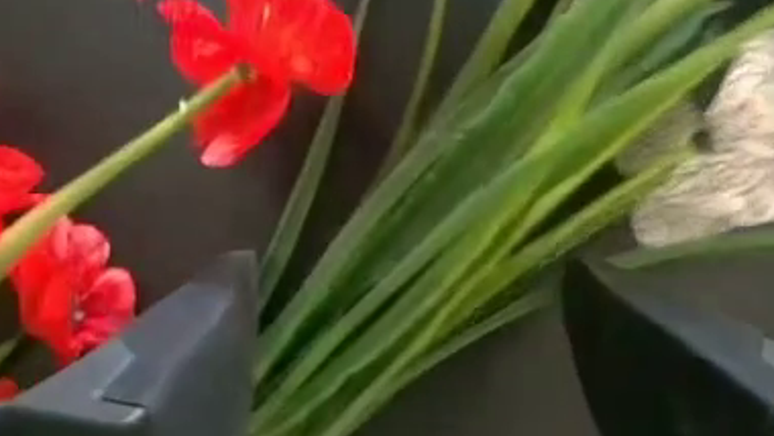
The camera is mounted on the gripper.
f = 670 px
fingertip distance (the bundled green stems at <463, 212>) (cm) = 2.1
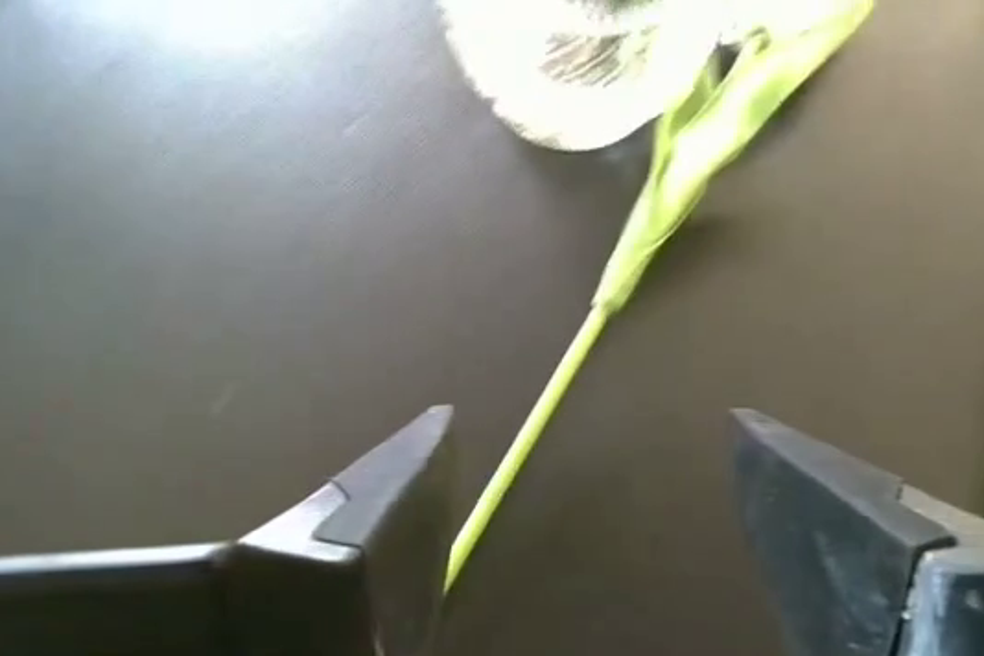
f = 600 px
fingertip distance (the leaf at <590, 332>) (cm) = 5.9
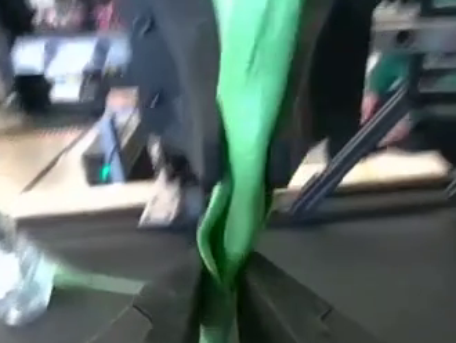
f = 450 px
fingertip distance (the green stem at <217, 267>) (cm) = 1.6
